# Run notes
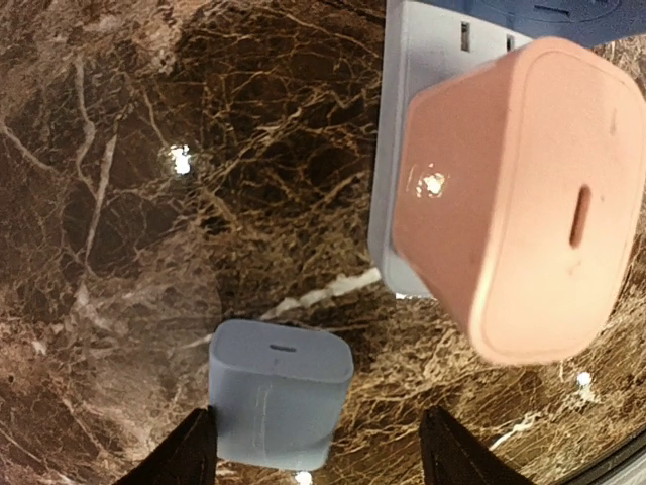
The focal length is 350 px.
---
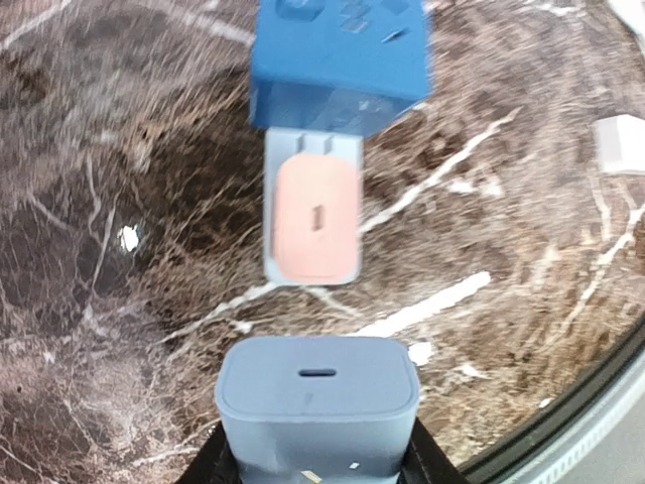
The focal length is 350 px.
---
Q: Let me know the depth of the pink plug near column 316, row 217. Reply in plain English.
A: It's roughly 4.5 inches from the lens.
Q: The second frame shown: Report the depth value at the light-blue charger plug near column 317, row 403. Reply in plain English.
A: Approximately 2.4 inches.
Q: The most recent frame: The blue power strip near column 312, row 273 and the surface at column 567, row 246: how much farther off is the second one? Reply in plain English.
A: Roughly 4.3 inches farther from the camera.
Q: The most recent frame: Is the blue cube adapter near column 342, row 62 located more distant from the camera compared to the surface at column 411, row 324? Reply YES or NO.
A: NO
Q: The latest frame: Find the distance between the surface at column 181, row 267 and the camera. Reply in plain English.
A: 6.8 inches from the camera.
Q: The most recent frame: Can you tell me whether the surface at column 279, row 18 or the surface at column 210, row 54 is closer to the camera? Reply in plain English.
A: The surface at column 279, row 18.
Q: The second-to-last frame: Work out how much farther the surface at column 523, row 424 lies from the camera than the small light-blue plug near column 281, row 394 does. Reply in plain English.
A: by 1.7 inches
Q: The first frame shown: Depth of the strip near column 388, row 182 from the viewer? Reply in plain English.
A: Estimated at 3.1 inches.
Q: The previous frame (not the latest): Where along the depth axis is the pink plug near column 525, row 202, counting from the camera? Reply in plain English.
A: I'd say 1.3 inches.
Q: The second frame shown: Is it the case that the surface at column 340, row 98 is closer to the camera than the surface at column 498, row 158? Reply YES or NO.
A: YES
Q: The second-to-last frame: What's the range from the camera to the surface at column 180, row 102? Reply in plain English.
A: I'd say 3.7 inches.
